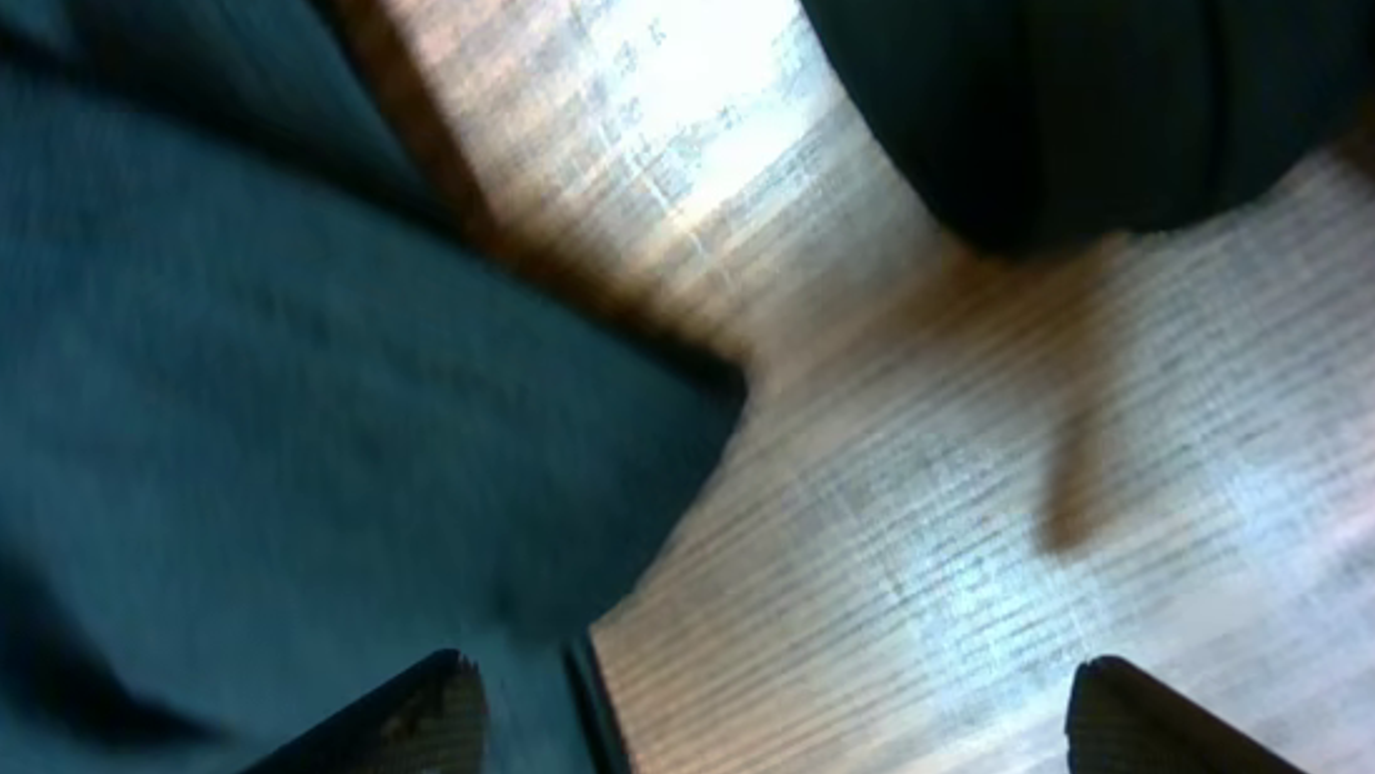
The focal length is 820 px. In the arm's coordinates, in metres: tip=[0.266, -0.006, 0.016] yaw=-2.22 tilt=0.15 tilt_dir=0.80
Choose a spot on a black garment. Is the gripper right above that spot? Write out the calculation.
Black garment: pixel (344, 467)
Going straight down, the gripper lands at: (801, 565)
Offset right in the picture ≈ -0.071 m
Offset up in the picture ≈ 0.010 m
Picture right, in the arm's axes = (cos(yaw), sin(yaw)) = (cos(-2.22), sin(-2.22)) = (-0.605, -0.797)
Picture up, in the arm's axes = (-sin(yaw), cos(yaw)) = (0.797, -0.605)
Move = offset right × picture right + offset up × picture up = -0.071 × (-0.605, -0.797) + 0.010 × (0.797, -0.605) = (0.051, 0.051) m
Goal = tip + move = (0.266, -0.006) + (0.051, 0.051) = (0.317, 0.045) m
Distance to move = √(0.051² + 0.051²) = 0.072 m
Lined up (within 0.02 m)? 0.072 ≥ 0.02, so no
